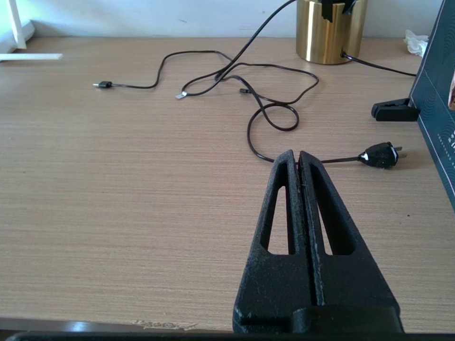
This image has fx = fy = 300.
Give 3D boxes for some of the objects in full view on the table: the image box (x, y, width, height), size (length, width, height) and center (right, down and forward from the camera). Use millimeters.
black power plug: [358, 142, 48, 26], [52, 22, 26], [174, -14, 329] mm

